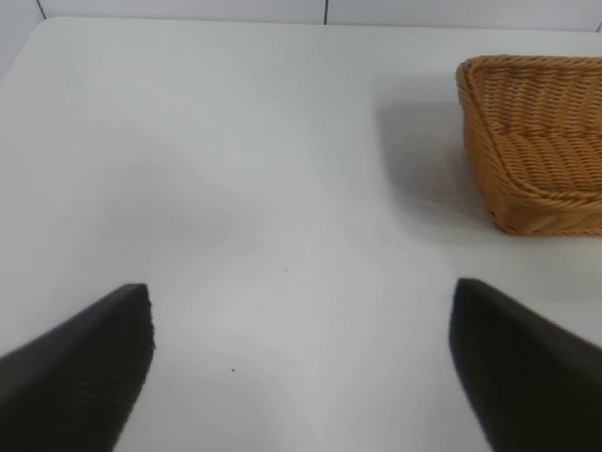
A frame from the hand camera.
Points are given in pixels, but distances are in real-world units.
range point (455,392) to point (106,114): 46 centimeters
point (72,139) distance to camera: 53 centimeters
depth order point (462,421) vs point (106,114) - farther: Point (106,114)
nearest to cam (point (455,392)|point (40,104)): Point (455,392)
